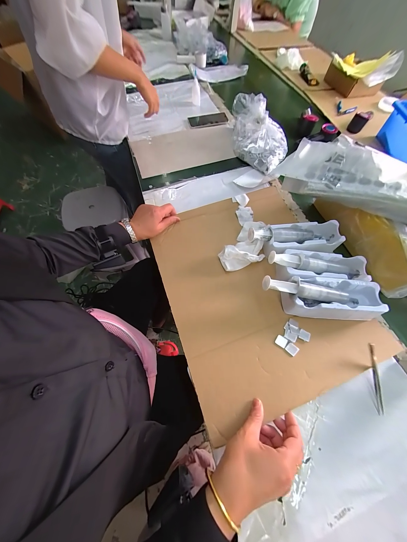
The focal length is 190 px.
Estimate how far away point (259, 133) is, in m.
0.577
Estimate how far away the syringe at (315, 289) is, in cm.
38.4
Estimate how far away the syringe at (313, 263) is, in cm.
43.0
